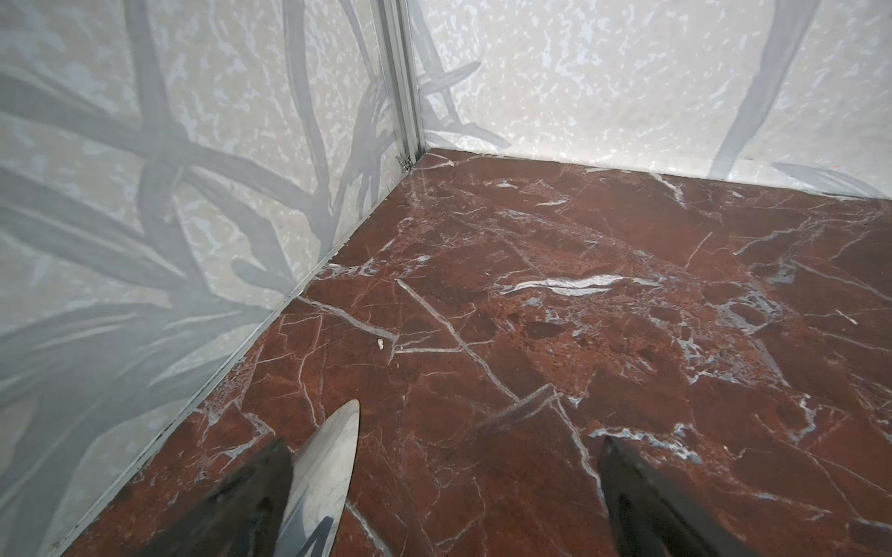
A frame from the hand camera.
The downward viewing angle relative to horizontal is 46 deg.
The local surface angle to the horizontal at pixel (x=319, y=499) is 23 deg.
